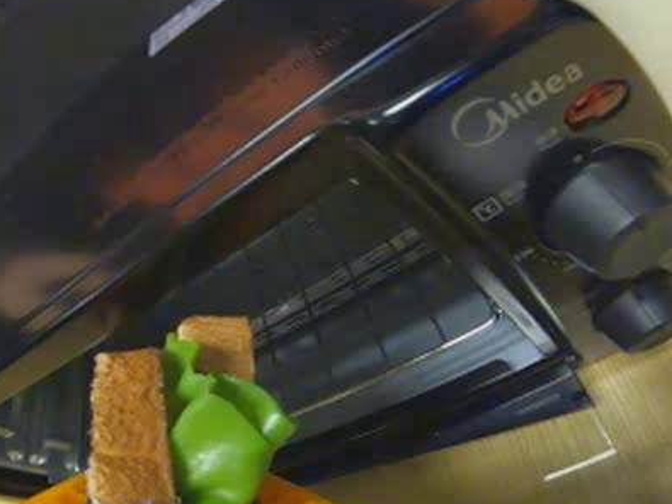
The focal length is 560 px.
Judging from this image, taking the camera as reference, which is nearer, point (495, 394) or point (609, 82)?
point (609, 82)

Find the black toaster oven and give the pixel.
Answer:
(359, 213)

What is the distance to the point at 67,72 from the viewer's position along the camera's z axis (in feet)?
1.883

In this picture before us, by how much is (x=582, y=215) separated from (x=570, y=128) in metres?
0.021

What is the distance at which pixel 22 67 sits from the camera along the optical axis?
0.548 meters

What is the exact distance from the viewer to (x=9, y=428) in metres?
0.276

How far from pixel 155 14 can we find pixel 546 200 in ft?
1.880

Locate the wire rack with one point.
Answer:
[376, 305]

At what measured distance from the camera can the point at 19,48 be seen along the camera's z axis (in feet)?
1.731

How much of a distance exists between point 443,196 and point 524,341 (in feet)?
0.387

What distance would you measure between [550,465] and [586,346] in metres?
0.057

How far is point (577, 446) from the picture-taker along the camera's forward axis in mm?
198

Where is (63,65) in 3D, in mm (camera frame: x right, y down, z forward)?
(-303, -261, 566)

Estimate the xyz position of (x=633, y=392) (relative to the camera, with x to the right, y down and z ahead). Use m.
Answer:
(0.125, 0.059, 0.196)

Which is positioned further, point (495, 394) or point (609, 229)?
point (495, 394)

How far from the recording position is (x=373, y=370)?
24.4cm

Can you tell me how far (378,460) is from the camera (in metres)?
0.229

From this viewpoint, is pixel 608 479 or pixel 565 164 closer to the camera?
pixel 565 164

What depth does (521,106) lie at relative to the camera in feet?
0.339
